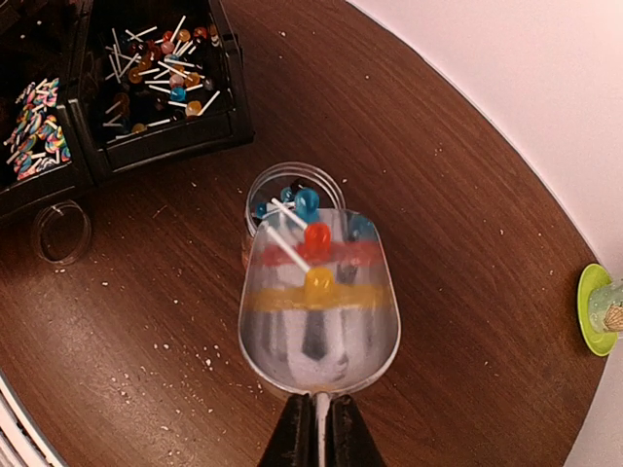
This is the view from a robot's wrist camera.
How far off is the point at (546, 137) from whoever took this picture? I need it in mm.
422

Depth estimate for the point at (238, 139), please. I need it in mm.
222

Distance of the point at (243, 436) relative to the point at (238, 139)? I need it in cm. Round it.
25

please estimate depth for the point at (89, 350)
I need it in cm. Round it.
24

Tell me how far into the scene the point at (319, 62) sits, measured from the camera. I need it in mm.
415

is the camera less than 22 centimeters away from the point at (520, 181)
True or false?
False.

